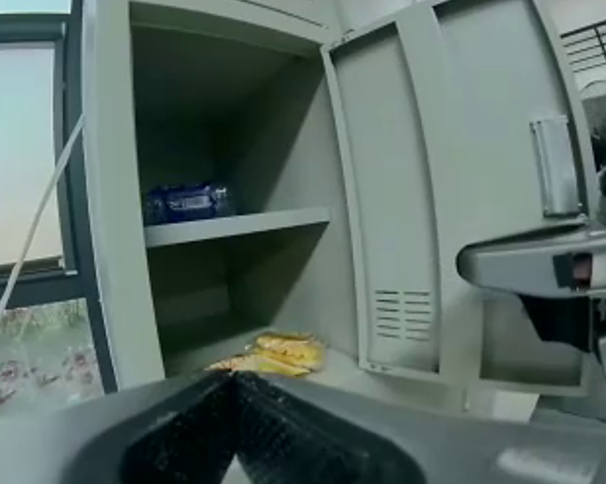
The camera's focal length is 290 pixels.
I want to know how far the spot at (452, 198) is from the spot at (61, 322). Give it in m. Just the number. 1.280
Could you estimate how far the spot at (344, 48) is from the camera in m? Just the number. 0.334
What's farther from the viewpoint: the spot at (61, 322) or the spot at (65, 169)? spot at (61, 322)
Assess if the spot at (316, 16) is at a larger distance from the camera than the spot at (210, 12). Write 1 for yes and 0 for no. 1
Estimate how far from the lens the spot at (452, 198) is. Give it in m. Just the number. 0.296
